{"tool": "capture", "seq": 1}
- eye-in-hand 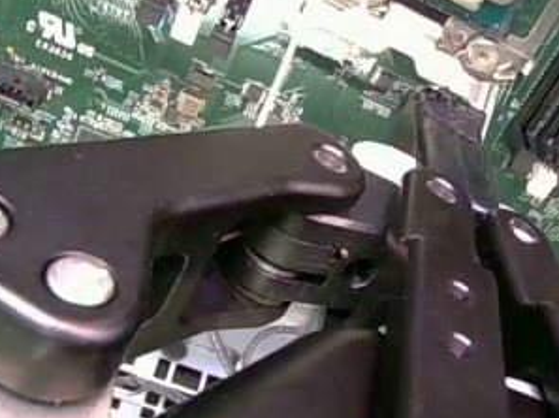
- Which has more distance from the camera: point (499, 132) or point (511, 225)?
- point (499, 132)
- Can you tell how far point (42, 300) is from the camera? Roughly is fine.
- 7 cm
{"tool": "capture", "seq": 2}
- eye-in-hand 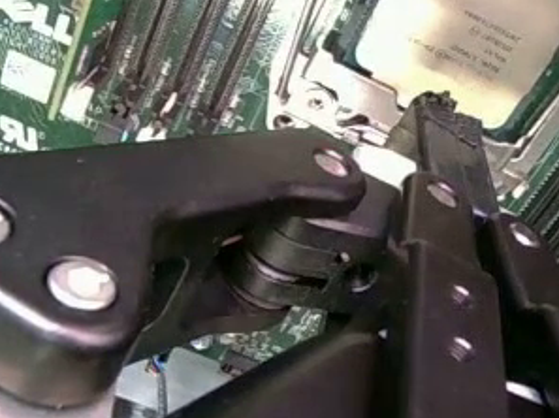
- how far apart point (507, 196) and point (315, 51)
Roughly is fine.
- 7 cm
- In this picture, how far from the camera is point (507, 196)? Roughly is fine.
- 20 cm
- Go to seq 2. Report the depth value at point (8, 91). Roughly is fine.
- 21 cm
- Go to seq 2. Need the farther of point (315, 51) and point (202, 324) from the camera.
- point (315, 51)
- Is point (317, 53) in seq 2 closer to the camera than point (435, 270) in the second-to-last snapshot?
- no
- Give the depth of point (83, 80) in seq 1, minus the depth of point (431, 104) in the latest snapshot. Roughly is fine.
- 8 cm
